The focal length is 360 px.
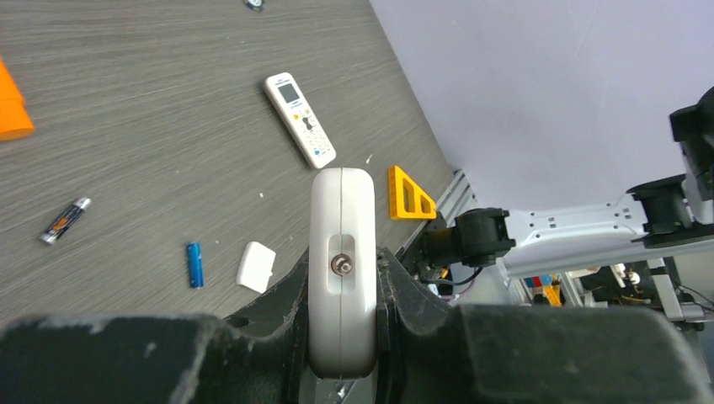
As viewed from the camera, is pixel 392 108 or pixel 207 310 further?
pixel 392 108

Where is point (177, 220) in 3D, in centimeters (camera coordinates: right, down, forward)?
(-16.9, 1.6, 34.1)

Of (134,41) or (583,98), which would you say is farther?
(583,98)

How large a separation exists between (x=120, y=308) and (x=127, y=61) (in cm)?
23.1

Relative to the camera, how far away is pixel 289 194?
455mm

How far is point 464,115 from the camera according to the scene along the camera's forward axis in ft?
2.683

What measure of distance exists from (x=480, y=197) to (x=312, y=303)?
85.5 centimetres

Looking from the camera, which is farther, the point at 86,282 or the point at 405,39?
the point at 405,39

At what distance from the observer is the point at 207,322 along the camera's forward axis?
0.033 metres

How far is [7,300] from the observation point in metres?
0.241

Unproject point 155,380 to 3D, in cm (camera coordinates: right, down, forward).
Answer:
(-1.7, 1.5, 3.0)

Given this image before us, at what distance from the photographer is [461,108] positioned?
81.3 centimetres

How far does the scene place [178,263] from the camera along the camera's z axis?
33.1cm

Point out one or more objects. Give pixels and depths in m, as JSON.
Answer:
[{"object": "dark battery", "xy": [65, 220], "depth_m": 0.269}]

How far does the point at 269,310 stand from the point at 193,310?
0.956 feet

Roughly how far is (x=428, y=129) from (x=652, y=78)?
0.410 meters

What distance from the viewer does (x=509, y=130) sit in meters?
0.786

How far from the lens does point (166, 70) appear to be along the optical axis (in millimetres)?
375
